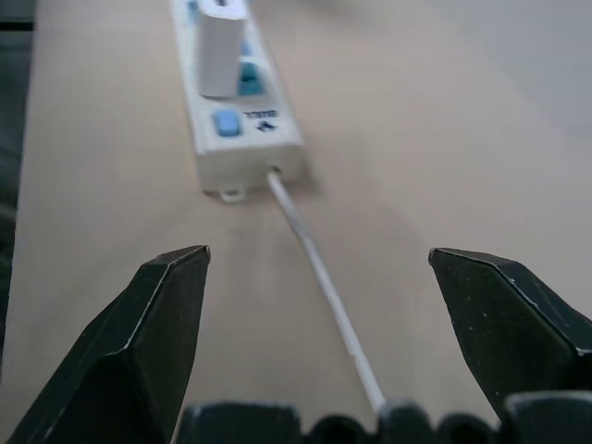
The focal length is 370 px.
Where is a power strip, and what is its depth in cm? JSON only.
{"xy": [245, 131], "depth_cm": 19.8}
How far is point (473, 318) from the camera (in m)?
0.08
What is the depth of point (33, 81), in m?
0.25
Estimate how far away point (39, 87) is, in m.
0.25
